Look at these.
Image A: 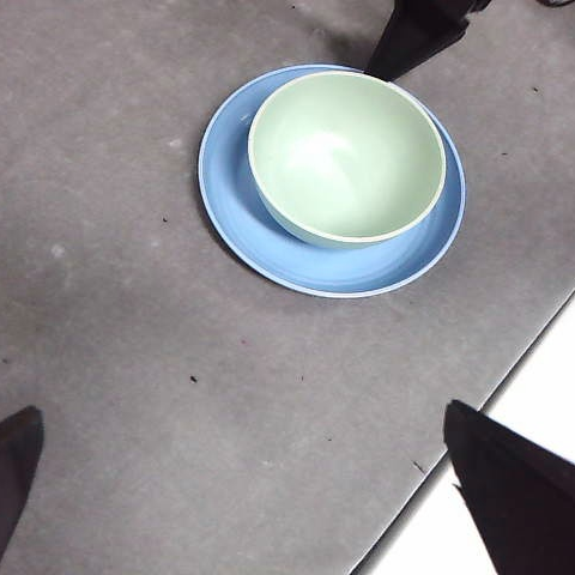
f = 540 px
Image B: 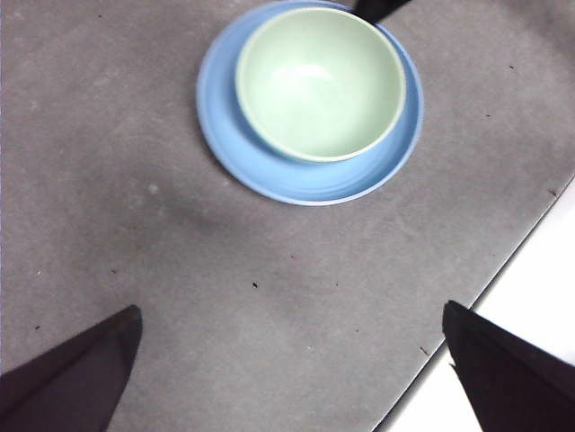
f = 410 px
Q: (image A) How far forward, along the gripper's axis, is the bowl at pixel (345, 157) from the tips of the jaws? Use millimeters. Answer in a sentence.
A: The axial distance from the jaws to the bowl at pixel (345, 157) is 330 mm.
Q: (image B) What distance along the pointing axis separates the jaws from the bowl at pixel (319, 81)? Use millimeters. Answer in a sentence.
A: The approach-axis offset between the TCP and the bowl at pixel (319, 81) is 348 mm.
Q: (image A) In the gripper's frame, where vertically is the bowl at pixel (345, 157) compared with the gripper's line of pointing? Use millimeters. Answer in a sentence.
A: The gripper's vertical error to the bowl at pixel (345, 157), expressed in its own frame, is 18 mm up.
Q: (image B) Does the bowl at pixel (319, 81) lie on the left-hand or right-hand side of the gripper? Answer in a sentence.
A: Aligning the TCP with the bowl at pixel (319, 81) requires a shift to the right.
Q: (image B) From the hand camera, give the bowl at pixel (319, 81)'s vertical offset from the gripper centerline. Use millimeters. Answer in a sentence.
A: Measured in the wrist cam image, the bowl at pixel (319, 81)'s vertical distance from the end effector's aim line is 54 mm up.
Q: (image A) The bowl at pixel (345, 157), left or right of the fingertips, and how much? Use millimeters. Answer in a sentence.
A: To be in line with the bowl at pixel (345, 157), the fingertips should slide 77 mm to the right.
